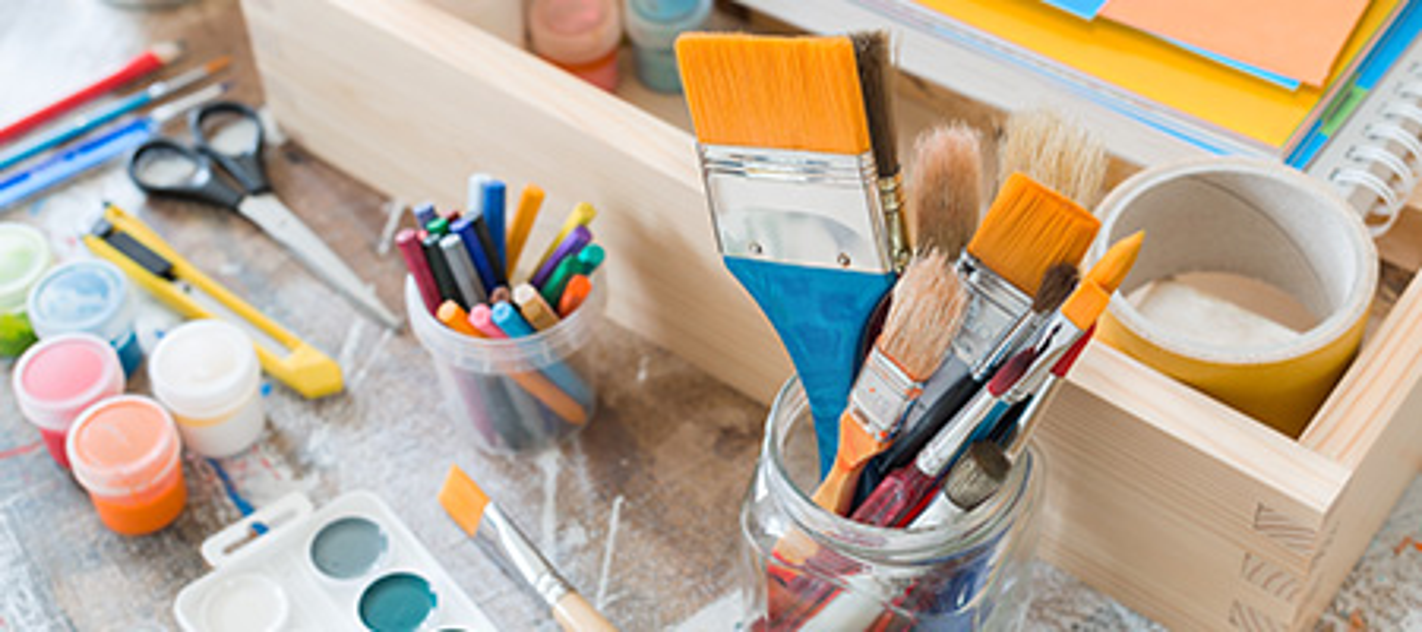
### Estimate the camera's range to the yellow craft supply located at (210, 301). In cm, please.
87.5 cm

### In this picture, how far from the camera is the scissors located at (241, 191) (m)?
0.924 m

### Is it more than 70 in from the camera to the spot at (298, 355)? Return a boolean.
false

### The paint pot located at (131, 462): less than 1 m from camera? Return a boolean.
true

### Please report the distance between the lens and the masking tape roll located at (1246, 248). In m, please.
0.785 m

